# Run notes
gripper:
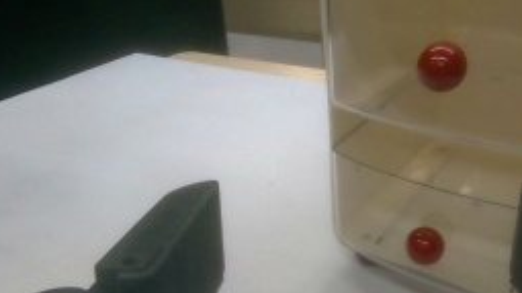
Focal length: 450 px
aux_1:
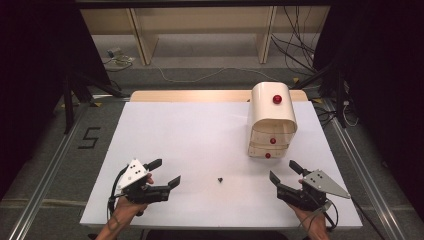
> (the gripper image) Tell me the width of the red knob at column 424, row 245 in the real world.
The breadth of the red knob at column 424, row 245 is about 1.6 cm.
